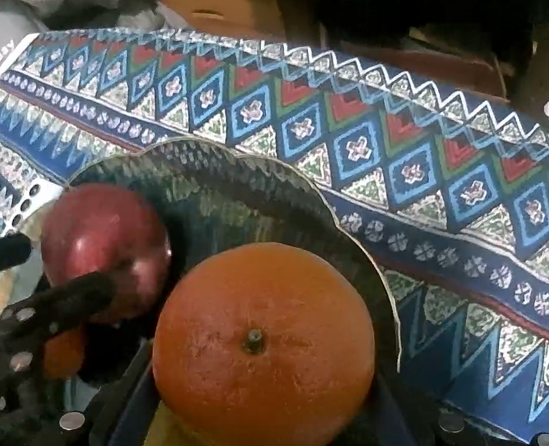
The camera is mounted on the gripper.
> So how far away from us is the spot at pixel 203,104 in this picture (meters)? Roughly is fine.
0.24
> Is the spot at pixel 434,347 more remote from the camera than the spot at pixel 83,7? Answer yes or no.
No.
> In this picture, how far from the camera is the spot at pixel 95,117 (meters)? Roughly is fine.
0.26
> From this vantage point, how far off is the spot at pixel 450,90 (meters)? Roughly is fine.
0.19
